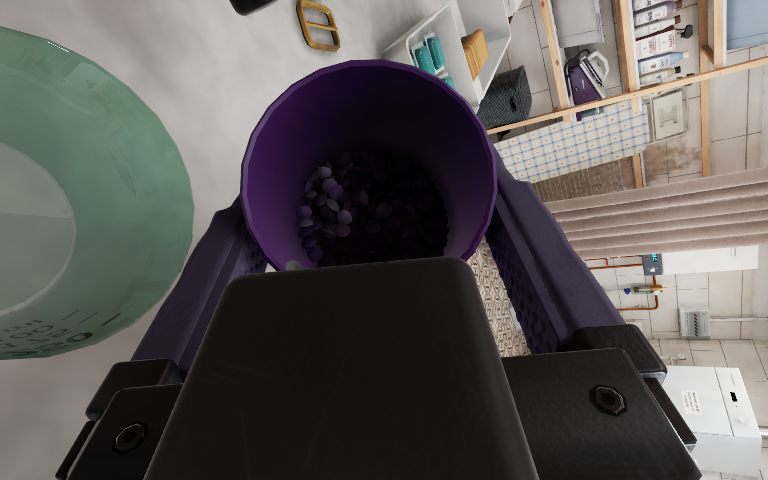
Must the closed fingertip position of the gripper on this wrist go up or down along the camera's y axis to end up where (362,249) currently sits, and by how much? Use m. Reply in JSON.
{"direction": "down", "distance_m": 0.033}

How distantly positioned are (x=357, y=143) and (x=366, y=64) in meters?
0.05

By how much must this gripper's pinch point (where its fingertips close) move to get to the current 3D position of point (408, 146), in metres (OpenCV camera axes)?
(0.014, -0.010, 0.003)

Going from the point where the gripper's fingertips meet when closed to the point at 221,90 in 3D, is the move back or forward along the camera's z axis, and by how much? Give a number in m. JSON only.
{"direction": "forward", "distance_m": 0.096}

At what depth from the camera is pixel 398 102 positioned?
0.14 metres

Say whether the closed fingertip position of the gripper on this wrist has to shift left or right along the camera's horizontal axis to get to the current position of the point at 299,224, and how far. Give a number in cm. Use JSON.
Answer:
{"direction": "left", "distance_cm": 2.8}

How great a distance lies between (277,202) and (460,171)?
0.212ft

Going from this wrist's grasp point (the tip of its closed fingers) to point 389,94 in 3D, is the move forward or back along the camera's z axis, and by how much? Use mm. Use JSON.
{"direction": "back", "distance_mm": 32}

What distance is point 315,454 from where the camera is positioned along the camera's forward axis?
0.03m

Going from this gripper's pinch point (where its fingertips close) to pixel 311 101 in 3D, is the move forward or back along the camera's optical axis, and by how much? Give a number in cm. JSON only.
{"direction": "back", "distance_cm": 3.7}

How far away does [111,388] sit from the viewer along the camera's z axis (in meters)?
0.07

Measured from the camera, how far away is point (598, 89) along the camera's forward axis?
2.73m

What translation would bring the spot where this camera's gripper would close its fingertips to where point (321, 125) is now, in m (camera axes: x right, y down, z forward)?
(-0.018, -0.011, -0.021)

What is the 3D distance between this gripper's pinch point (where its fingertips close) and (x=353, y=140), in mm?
14

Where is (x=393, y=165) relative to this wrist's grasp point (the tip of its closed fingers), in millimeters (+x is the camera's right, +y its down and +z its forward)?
(8, -3, 12)

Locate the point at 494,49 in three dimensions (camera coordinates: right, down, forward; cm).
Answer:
(31.4, -54.2, 117.3)

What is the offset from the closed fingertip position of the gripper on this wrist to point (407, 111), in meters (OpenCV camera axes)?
(0.012, -0.015, -0.024)

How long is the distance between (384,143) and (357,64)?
5.4cm

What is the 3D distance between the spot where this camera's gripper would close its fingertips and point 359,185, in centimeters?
1.0

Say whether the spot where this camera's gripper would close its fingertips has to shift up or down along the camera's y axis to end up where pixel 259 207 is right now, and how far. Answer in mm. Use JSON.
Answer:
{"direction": "down", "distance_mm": 19}
